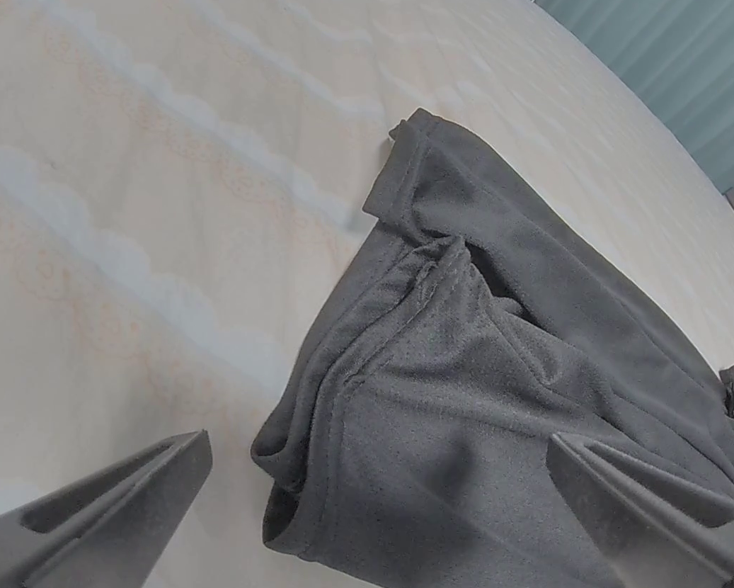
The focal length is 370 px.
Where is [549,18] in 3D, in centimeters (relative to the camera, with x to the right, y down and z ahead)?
(55.1, -82.2, 85.2)

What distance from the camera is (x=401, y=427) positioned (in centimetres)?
12.4

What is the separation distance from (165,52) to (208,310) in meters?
0.144

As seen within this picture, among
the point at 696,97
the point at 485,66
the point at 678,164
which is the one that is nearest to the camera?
the point at 485,66

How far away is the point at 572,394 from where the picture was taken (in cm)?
15.6

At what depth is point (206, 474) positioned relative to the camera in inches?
3.65

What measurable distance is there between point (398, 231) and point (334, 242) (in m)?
0.031

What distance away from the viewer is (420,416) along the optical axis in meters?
0.127

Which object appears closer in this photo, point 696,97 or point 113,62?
point 113,62

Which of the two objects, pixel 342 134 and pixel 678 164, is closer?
pixel 342 134

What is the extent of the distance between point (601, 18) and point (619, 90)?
1.964 feet

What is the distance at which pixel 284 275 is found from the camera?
13.7 cm

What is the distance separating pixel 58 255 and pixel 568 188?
34.0 centimetres

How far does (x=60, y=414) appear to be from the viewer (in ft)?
0.267

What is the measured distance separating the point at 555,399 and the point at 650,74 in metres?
1.708

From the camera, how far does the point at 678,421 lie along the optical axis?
0.192 m

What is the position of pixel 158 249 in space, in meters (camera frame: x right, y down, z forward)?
(-0.072, -0.015, 0.116)

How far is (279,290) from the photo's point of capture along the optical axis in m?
0.133

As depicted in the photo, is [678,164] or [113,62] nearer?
[113,62]

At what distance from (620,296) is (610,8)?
150.7 centimetres

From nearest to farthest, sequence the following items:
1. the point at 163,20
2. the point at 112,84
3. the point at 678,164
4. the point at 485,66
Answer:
the point at 112,84 → the point at 163,20 → the point at 485,66 → the point at 678,164

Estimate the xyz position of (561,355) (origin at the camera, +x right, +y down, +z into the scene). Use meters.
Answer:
(0.090, 0.030, 0.157)

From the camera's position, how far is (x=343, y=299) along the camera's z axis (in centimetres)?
14.2
